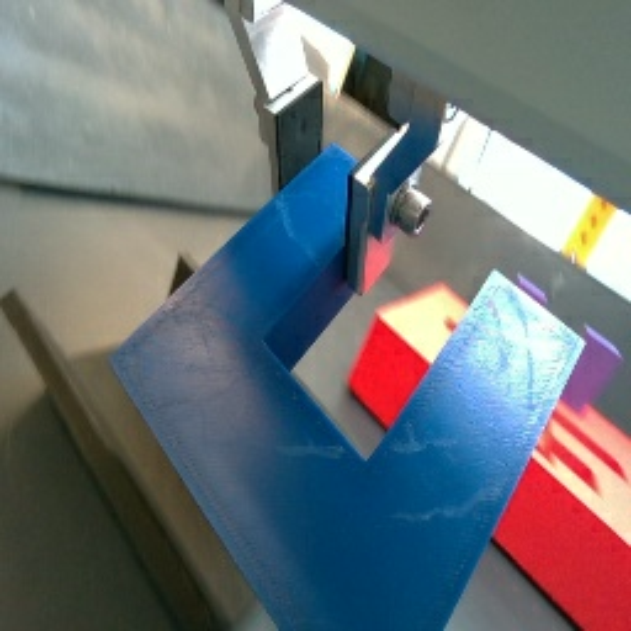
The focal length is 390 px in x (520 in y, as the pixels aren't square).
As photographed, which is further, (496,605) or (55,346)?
(496,605)

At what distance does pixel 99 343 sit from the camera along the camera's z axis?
0.207m

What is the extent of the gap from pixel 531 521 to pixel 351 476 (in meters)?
0.171

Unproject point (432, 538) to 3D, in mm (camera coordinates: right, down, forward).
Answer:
(42, 57, 129)

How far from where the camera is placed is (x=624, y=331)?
1.509ft

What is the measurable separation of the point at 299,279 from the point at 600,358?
32.6 centimetres

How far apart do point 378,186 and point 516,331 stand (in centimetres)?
7.5

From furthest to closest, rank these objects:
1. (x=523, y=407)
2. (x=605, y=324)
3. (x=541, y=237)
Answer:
(x=541, y=237)
(x=605, y=324)
(x=523, y=407)

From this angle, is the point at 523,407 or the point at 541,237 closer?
the point at 523,407

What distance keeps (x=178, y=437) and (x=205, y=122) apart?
356mm

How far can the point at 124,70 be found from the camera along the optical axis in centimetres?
35.2

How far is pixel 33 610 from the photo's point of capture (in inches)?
4.59

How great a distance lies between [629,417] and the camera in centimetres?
45.5

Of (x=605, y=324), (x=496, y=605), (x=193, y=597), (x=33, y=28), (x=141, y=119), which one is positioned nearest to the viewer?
(x=193, y=597)

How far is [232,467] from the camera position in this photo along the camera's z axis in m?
0.142

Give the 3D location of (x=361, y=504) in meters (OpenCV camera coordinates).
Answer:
(0.019, 0.050, 0.135)

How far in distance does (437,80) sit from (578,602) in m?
0.258

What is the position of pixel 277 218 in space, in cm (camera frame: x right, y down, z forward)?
(-1.6, -3.6, 19.3)

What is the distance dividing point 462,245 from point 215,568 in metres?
0.495

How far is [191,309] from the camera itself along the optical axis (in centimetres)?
17.0

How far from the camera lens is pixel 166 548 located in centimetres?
10.8

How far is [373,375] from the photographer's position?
28.9 centimetres

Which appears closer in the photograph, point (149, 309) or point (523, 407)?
point (523, 407)
